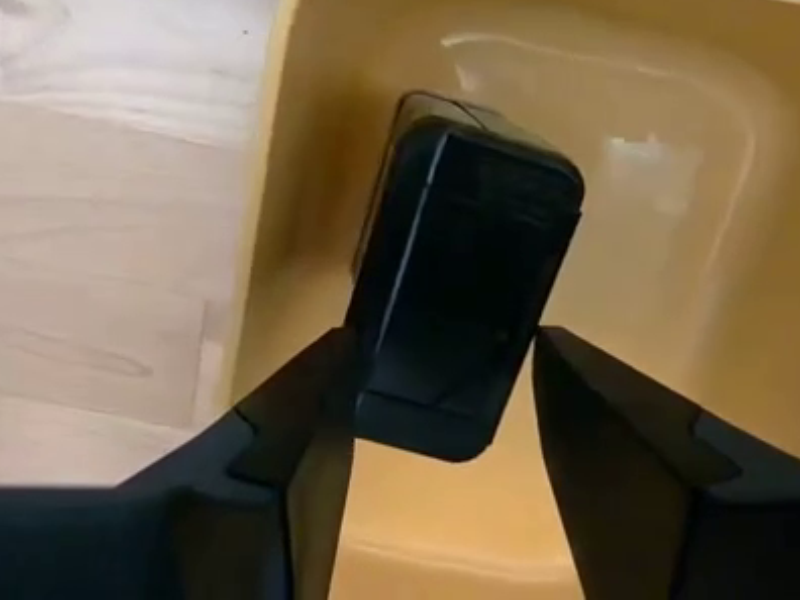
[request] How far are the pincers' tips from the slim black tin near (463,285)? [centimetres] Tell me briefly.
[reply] About 1.2 cm straight-line.
